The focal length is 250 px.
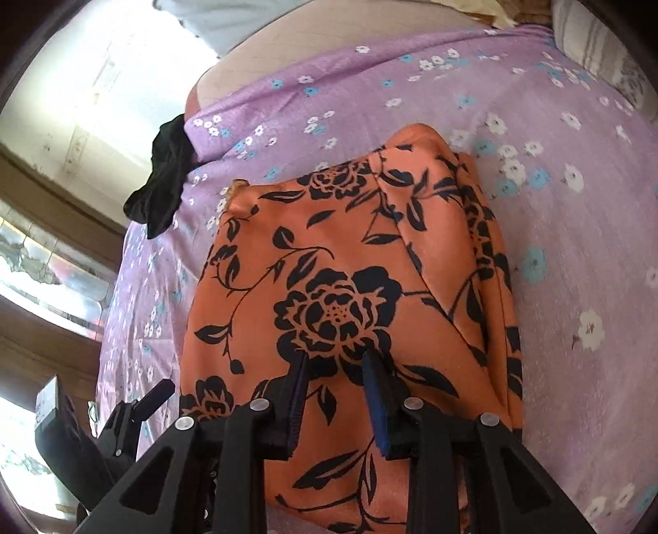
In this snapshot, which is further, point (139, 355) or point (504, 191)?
point (139, 355)

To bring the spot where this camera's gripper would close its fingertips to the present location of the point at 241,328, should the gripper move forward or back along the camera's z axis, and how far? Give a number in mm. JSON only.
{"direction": "forward", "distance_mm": 24}

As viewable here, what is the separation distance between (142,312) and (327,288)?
0.435m

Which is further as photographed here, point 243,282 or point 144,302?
point 144,302

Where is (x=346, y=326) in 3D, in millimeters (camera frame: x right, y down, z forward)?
(7, 18, 126)

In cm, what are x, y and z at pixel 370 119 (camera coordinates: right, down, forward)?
(4.5, -20.7, 25.3)

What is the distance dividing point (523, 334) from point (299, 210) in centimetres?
18.1

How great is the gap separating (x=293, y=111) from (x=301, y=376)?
42.9cm

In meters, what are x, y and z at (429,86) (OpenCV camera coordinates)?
(0.124, -0.263, 0.228)

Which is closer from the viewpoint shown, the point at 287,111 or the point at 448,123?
the point at 448,123

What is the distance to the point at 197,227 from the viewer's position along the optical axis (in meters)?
0.372

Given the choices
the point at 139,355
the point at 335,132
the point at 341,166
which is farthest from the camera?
the point at 139,355

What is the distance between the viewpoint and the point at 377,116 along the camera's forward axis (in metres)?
0.250

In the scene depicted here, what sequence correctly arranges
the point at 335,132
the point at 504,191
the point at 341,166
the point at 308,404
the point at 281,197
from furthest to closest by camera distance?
the point at 335,132 → the point at 281,197 → the point at 341,166 → the point at 504,191 → the point at 308,404

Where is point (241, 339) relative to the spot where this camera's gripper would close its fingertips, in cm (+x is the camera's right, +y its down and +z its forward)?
(-5.9, -0.6, 2.1)

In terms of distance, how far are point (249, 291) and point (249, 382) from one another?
0.062 m

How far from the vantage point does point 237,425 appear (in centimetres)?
6.6

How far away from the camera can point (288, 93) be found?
36.1 centimetres

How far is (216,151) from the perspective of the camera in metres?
0.469

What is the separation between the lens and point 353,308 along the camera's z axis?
0.422ft

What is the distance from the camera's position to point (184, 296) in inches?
11.99

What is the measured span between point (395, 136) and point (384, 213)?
0.075m

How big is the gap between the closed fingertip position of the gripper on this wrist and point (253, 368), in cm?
5.1

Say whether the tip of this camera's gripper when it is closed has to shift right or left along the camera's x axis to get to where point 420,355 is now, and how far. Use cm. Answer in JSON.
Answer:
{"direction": "right", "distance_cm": 3.7}

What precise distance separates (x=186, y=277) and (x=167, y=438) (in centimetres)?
30.9

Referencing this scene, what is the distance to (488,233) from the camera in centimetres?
11.3

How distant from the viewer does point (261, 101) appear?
37.3 centimetres
